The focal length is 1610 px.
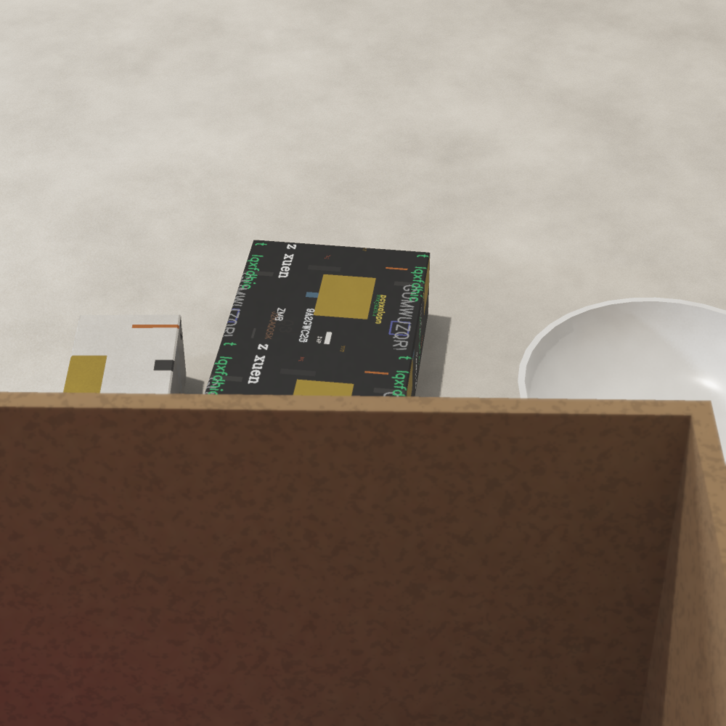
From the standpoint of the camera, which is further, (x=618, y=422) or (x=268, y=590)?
(x=268, y=590)

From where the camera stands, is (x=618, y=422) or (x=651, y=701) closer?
(x=618, y=422)

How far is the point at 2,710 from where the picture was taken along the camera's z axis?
48.9cm

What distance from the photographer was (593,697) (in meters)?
0.479

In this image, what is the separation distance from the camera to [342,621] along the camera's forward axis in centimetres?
46.1

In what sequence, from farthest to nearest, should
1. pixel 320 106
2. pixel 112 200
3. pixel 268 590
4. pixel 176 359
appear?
pixel 320 106, pixel 112 200, pixel 176 359, pixel 268 590

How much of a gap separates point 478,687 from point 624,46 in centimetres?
63.8

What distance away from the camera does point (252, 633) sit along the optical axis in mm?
465

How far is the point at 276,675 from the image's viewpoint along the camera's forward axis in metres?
0.476

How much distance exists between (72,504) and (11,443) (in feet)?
0.083

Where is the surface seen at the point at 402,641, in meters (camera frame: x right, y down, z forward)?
(0.011, 0.081, 0.466)

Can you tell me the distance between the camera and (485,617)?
18.05 inches

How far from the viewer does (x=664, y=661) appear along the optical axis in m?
0.444

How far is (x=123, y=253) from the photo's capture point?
0.848m

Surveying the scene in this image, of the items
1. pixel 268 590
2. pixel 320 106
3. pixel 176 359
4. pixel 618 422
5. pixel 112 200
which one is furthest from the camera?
pixel 320 106

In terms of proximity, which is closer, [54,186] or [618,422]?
[618,422]

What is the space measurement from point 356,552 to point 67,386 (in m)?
0.293

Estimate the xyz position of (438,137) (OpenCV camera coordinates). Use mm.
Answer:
(44, -132, 939)

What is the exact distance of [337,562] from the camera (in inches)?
17.55

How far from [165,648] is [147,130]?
20.83 inches

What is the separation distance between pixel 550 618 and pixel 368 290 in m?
0.322

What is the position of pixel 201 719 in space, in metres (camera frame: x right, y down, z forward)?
(-0.049, 0.109, 0.490)

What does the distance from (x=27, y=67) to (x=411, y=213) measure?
28.7 centimetres
